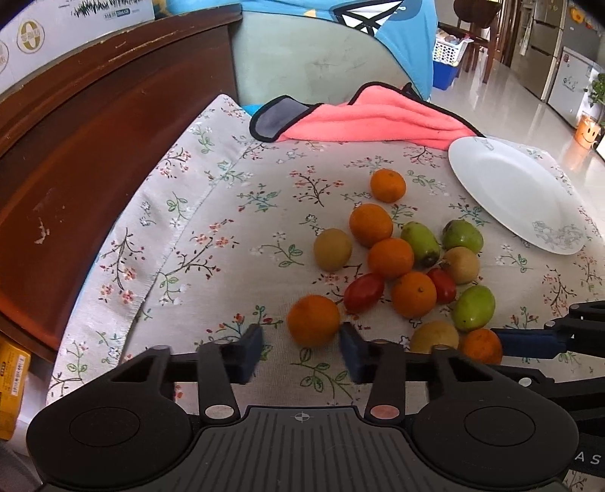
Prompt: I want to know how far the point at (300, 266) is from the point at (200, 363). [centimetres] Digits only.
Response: 12.6

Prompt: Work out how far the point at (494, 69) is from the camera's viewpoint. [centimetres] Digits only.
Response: 220.6

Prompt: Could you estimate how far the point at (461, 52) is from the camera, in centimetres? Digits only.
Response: 112.6

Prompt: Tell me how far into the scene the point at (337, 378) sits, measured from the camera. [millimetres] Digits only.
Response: 158

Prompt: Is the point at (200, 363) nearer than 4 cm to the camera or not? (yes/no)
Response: no

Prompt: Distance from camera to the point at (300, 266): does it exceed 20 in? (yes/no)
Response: no

